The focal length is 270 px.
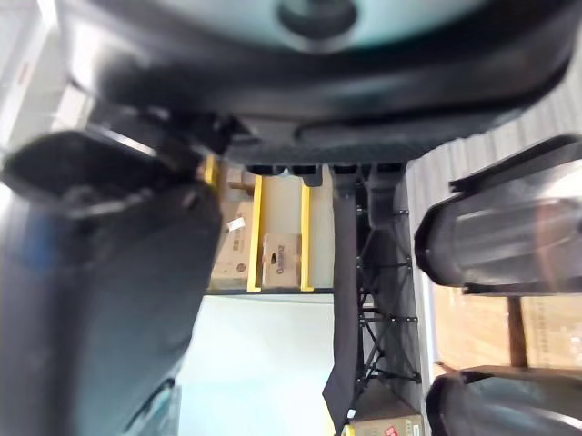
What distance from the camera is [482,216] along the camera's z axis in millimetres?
338

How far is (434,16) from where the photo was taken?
0.134 ft

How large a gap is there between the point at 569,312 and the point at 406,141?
0.318m

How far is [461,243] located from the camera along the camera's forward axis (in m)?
0.366

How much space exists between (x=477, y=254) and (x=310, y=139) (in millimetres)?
359

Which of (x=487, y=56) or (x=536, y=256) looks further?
(x=536, y=256)

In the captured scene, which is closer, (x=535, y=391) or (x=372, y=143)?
(x=372, y=143)

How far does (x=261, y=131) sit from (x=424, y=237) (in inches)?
17.27

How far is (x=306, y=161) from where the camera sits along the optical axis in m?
0.075

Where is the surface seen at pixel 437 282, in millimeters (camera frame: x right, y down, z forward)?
(214, 90, 421)

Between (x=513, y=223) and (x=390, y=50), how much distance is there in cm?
33.6

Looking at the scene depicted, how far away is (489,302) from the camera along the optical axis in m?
0.345

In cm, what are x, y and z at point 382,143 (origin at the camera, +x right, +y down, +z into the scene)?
(2.0, -1.9, 6.3)

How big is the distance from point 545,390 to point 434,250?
7.96 inches

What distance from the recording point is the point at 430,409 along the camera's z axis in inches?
16.30

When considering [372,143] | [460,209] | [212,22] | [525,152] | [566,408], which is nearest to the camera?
[212,22]

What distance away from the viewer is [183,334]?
0.065 metres

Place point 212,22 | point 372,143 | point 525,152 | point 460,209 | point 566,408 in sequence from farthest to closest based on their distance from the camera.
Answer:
point 460,209 > point 525,152 > point 566,408 > point 372,143 > point 212,22

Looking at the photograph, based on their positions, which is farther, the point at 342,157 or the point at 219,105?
the point at 342,157

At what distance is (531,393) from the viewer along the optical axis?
0.262m

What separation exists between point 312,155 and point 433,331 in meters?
0.504

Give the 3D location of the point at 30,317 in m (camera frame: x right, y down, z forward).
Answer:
(-0.038, 0.013, 0.039)

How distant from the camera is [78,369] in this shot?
0.146ft
